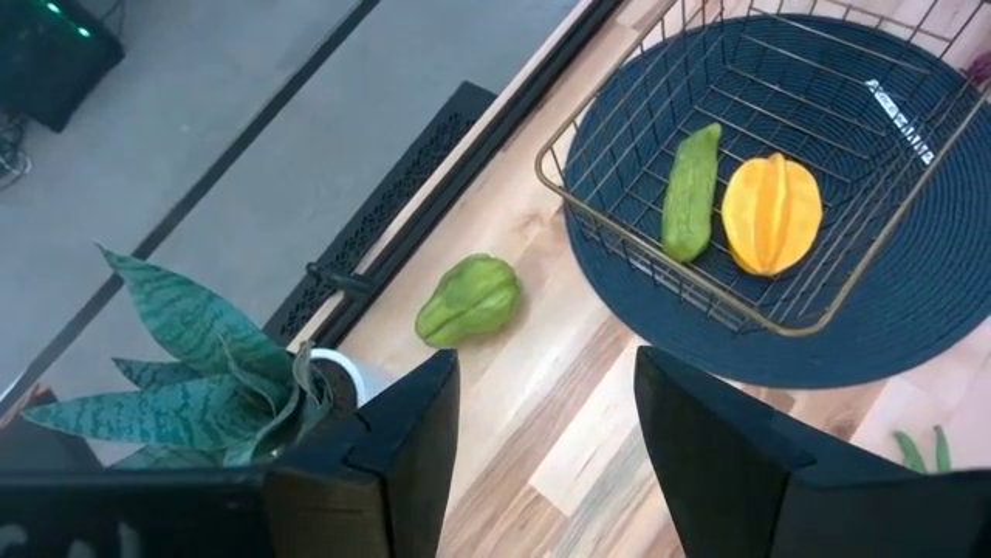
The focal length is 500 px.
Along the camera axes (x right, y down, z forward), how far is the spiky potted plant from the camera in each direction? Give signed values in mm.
[-196, 43, 327]
